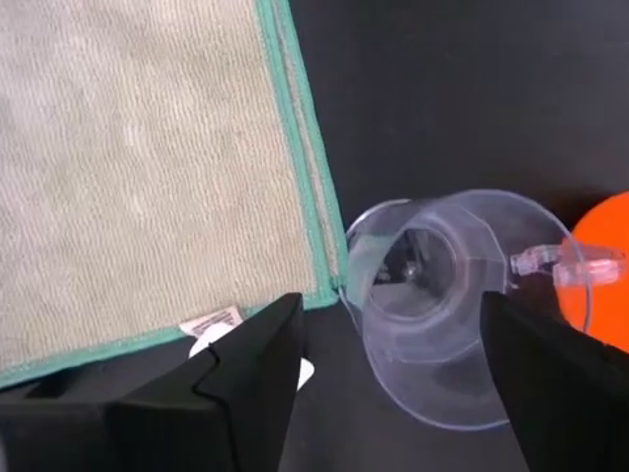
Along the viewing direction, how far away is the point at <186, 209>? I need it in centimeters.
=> 18.8
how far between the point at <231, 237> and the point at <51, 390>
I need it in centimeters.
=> 9.8
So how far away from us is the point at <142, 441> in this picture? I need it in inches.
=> 1.6
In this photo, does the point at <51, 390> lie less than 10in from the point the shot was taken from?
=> yes
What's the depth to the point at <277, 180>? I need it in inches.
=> 7.5
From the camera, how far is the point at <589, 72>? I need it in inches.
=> 8.0
